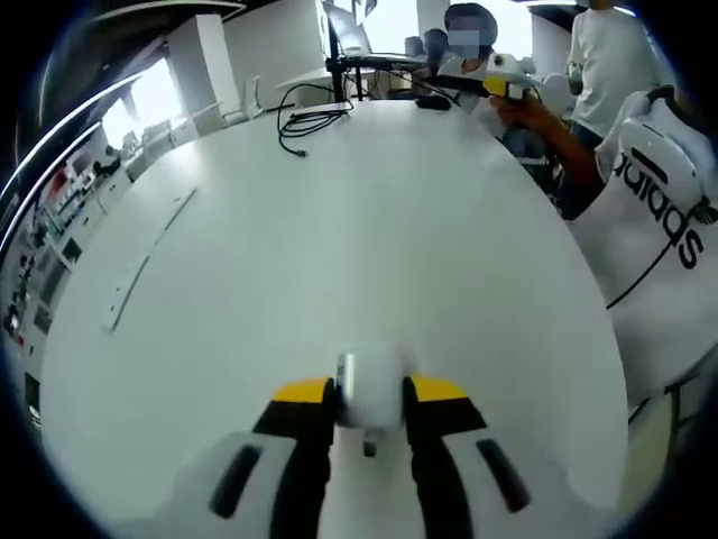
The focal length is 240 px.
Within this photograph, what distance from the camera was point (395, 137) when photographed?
37.2 cm

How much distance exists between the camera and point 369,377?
0.103 metres

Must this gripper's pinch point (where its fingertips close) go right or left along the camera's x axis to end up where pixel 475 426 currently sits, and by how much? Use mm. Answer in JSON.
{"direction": "right", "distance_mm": 41}

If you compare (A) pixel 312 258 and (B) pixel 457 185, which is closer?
(A) pixel 312 258

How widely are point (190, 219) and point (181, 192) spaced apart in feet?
0.489

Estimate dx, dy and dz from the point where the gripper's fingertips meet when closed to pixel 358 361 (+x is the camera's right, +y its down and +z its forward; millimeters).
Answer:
(0, -6, -15)

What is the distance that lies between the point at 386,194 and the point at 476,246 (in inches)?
4.58

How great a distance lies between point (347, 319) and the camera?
17.0cm

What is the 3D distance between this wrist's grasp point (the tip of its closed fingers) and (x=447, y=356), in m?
0.063

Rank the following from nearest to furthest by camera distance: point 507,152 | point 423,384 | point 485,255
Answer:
point 423,384 < point 485,255 < point 507,152

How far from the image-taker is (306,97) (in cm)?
176.3

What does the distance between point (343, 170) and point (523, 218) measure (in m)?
0.239

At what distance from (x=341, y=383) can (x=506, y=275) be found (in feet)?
0.533

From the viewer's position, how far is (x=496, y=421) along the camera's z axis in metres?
0.112

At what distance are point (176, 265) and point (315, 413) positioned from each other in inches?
10.40

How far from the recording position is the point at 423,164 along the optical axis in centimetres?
30.1

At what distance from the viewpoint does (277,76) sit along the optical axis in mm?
3396

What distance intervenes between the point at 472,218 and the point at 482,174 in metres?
0.109

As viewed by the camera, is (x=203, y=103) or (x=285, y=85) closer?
(x=285, y=85)

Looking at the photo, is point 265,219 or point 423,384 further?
point 265,219

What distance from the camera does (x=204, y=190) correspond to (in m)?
0.334

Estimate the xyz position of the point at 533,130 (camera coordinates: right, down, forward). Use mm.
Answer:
(335, -274, 317)

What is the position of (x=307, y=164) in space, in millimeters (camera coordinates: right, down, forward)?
(-85, -159, 329)

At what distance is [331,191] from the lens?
0.898 ft

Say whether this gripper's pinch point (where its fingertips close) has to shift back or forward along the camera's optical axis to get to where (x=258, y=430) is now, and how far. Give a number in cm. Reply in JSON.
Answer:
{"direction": "back", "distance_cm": 6.3}

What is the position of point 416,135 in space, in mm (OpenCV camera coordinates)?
(96, -244, 376)

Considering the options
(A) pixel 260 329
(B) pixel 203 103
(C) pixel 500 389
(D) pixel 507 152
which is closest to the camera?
(C) pixel 500 389
